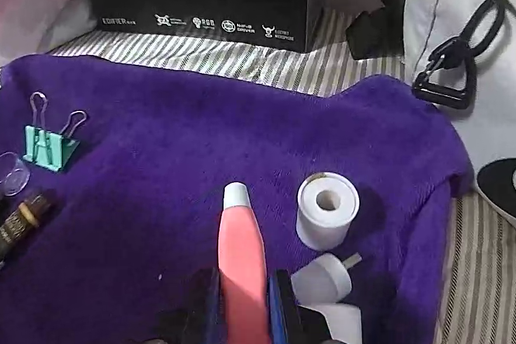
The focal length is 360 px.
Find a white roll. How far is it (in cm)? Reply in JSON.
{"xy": [328, 198], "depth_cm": 17.3}
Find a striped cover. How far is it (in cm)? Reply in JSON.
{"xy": [494, 317], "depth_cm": 15.7}
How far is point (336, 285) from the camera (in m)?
0.153
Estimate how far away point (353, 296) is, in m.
0.170
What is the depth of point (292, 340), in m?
0.082
